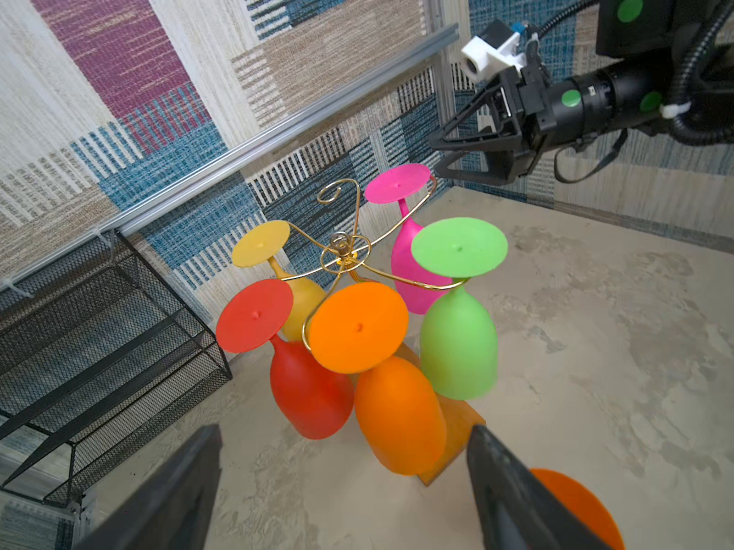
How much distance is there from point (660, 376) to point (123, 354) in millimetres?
824

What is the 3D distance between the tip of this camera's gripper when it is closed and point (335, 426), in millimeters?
276

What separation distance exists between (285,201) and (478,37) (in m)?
0.48

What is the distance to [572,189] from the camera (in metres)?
0.75

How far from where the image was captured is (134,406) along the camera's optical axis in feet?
1.98

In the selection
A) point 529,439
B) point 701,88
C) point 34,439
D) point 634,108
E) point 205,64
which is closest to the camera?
point 701,88

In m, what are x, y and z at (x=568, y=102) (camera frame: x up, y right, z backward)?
(0.148, 0.182, -0.295)

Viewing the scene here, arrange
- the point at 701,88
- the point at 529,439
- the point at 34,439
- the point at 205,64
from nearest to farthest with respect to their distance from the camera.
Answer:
the point at 701,88 → the point at 529,439 → the point at 205,64 → the point at 34,439

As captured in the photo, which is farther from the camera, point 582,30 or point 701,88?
point 582,30

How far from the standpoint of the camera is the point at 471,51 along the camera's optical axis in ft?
1.10

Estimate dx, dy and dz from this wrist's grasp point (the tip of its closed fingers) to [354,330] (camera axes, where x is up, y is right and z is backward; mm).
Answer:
(10, -1, -132)

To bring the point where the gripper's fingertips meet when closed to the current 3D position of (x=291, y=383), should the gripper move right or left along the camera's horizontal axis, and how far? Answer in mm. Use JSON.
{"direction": "left", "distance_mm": 69}

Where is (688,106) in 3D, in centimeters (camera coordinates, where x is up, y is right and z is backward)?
(12.1, 24.4, -25.5)

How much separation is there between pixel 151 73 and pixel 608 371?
0.82 m

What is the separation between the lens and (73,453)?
54.9 centimetres

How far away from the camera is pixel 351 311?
0.24 m

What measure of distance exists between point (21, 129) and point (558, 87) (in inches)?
26.32

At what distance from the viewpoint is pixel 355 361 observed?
20.7 centimetres

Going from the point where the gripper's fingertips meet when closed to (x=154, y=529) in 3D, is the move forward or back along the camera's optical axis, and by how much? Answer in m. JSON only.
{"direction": "back", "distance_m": 0.036}

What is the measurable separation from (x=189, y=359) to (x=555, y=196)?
92.3cm

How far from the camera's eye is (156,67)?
17.78 inches

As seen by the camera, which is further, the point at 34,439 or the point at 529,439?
the point at 34,439

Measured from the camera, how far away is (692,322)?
0.51 meters

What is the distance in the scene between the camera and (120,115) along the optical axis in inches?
17.59

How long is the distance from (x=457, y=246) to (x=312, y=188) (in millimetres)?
521

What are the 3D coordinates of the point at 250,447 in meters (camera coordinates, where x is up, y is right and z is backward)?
(-0.296, -0.216, -0.558)

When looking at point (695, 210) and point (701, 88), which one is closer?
point (701, 88)
